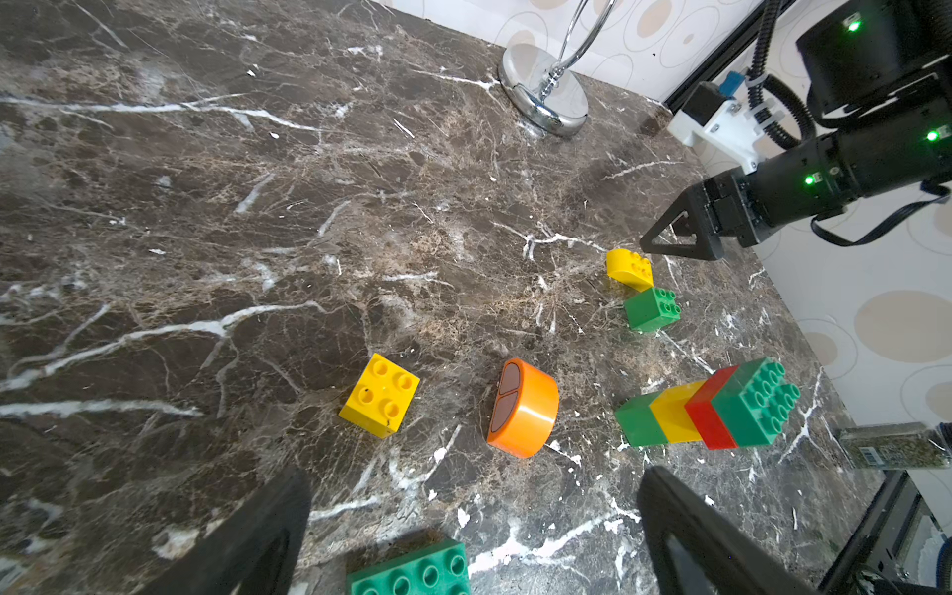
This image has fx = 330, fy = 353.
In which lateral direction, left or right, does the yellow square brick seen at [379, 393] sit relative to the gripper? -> left
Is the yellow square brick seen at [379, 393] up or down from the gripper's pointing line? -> down
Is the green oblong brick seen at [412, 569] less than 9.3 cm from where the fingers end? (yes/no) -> no
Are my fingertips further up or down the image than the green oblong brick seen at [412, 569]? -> up
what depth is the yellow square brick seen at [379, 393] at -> ~18.7 cm
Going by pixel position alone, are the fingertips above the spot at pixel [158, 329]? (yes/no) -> no
